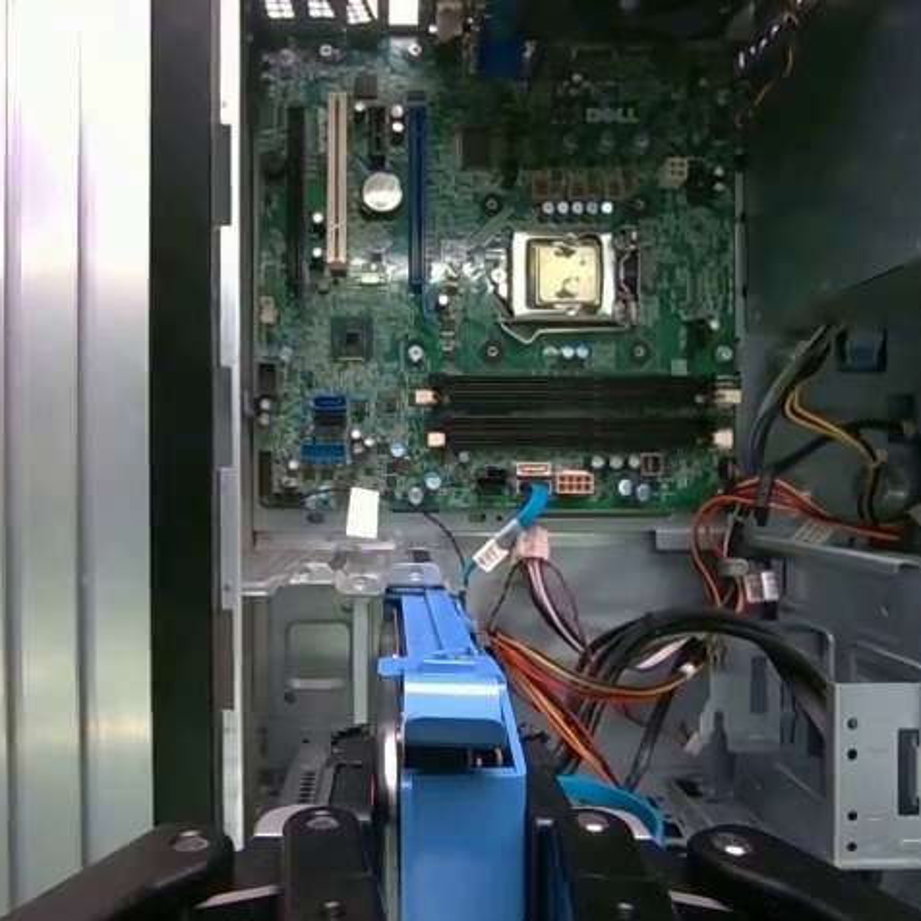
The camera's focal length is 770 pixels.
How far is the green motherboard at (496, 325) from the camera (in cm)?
39.5
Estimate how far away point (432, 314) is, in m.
0.39
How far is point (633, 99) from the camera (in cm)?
38.8
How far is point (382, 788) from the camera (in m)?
0.13
